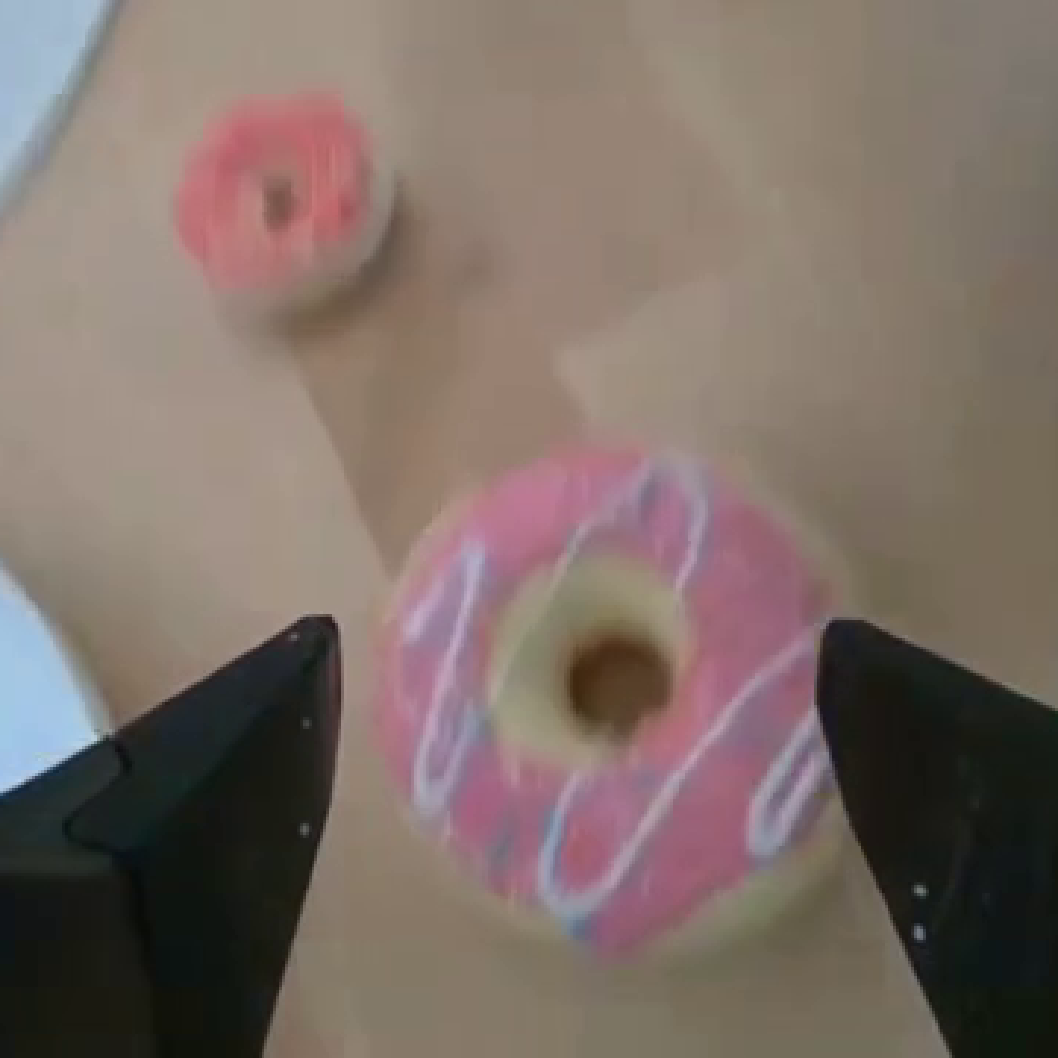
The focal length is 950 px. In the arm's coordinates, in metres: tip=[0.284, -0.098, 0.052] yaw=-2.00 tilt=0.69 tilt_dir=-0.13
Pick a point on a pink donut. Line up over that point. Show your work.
Pink donut: at (609, 697)
Where the gripper would land: (617, 724)
Error right in the picture ≈ -0.002 m
Error up in the picture ≈ 0.005 m
Picture right, in the arm's axes = (cos(yaw), sin(yaw)) = (cos(-2.00), sin(-2.00)) = (-0.416, -0.909)
Picture up, in the arm's axes = (-sin(yaw), cos(yaw)) = (0.909, -0.416)
Move = error right * picture right + error up * picture up = -0.002 * (-0.416, -0.909) + 0.005 * (0.909, -0.416) = (0.005, 0.000) m
New position = tip + move = (0.284, -0.098) + (0.005, 0.000) = (0.289, -0.098) m
Length of the move = sqrt(0.005^2 + 0.000^2) = 0.005 m
Already lined up (within 0.02 m)? 0.005 < 0.02, so yes
